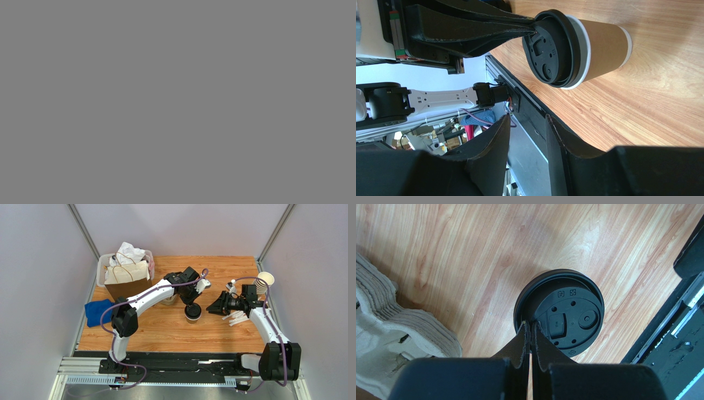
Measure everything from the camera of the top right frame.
the cup at pixel [601, 45] L/R of the jaws:
right
the cup at pixel [601, 45] along-axis offset from the jaw tips:
8.1 centimetres
